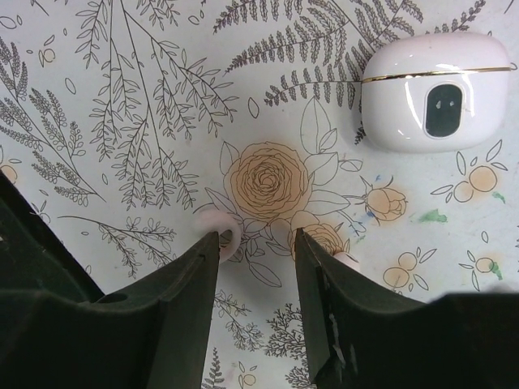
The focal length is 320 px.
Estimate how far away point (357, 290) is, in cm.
8.0
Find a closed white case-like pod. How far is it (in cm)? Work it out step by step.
Location: (439, 91)
Endpoints: (435, 34), (435, 151)
Apparent size = 151 − 34 = 117 px
True size ≈ 4.3 cm
Depth = focal length × true size ÷ apparent size = 320 × 4.3 ÷ 117 = 11.8 cm
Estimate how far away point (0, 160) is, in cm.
16.6
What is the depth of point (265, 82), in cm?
14.4
